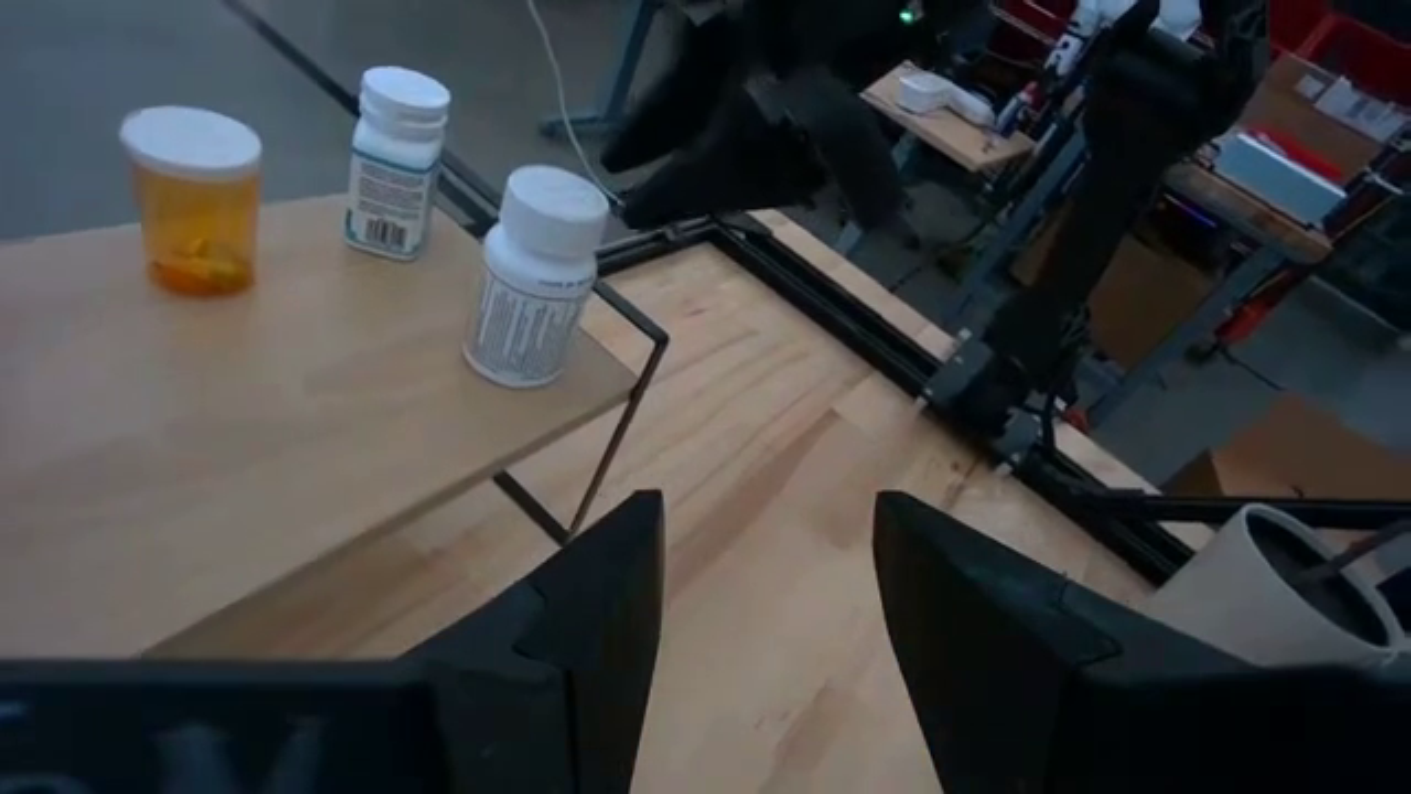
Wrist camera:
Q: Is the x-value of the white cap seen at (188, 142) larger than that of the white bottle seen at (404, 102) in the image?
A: No.
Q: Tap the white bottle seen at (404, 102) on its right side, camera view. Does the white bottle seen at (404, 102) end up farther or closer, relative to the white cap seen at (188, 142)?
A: Closer.
